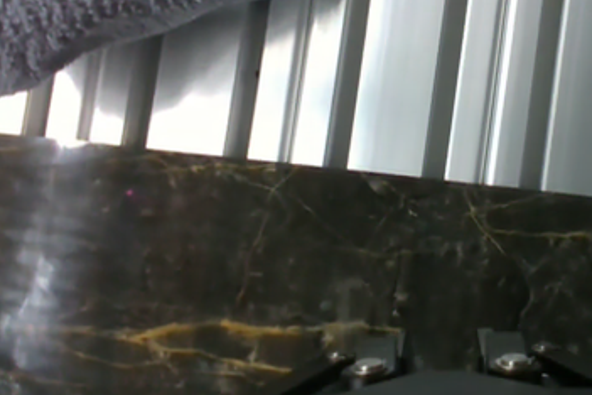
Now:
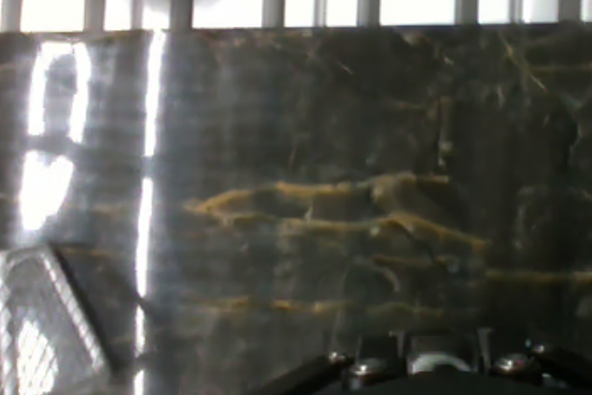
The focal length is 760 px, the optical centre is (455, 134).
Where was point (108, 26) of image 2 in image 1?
[50, 134]
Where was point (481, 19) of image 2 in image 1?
[447, 176]
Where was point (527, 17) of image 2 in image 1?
[490, 181]
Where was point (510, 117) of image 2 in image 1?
[466, 276]
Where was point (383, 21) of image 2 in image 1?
[351, 165]
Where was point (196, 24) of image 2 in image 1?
[151, 145]
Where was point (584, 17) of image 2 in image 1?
[543, 188]
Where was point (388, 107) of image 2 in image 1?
[347, 253]
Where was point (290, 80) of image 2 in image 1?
[248, 215]
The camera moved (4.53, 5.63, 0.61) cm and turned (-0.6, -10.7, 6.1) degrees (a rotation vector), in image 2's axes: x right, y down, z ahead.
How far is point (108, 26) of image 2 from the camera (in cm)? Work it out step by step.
Same point in image 1: (50, 134)
Lens distortion: small
With the camera's turn undone = (50, 134) rotated by (0.6, 10.7, -6.1) degrees = (219, 159)
Shift in y = 159 - 26 = 133 px
Pixels from centre = 159 - 134 = 25 px
Depth = (focal length * move down - pixels from centre * move ahead) / shift = (760 * 5.63 - 25 * 0.61) / 133 = (4278.8 - 15.25) / 133 = 4263.55 / 133 = 32.1 cm
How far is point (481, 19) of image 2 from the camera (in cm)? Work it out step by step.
Same point in image 1: (447, 176)
Lens distortion: small
With the camera's turn undone = (447, 176) rotated by (0.6, 10.7, -6.1) degrees = (594, 162)
Shift in y = 162 - 19 = 143 px
Pixels from centre = 162 - 134 = 28 px
Depth = (focal length * move down - pixels from centre * move ahead) / shift = (760 * 5.63 - 28 * 0.61) / 143 = (4278.8 - 17.08) / 143 = 4261.72 / 143 = 29.8 cm
